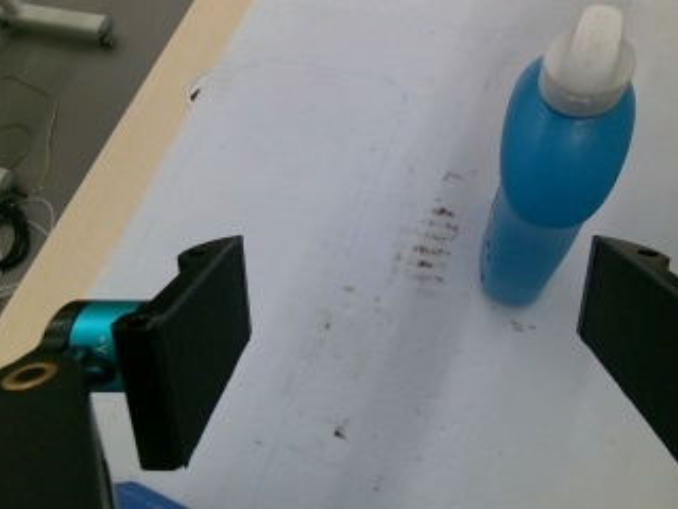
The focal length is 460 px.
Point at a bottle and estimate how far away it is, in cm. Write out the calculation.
Position in the image: (571, 113)
Edges: (502, 145), (621, 167)
Size in pixels = √((621 − 502)² + (167 − 145)²) = 121 px
True size ≈ 4.9 cm
Depth = focal length × true size ÷ size in pixels = 460 × 4.9 ÷ 121 = 18.6 cm
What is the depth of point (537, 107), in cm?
18.4
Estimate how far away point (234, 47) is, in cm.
46.5
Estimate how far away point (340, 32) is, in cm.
45.0
